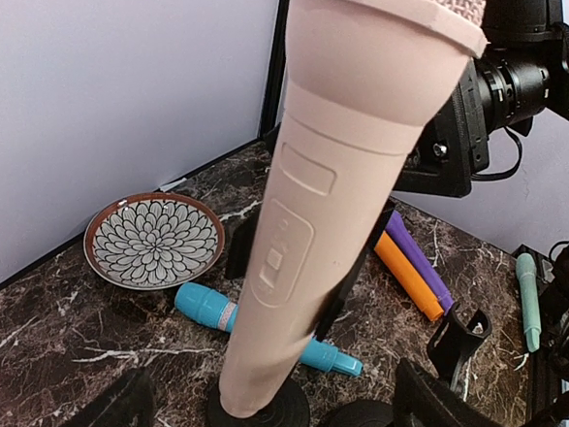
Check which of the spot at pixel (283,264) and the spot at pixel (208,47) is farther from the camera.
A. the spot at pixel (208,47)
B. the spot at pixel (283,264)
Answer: A
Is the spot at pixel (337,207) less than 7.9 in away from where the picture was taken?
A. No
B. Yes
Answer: B
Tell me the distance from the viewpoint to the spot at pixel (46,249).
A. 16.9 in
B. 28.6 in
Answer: A
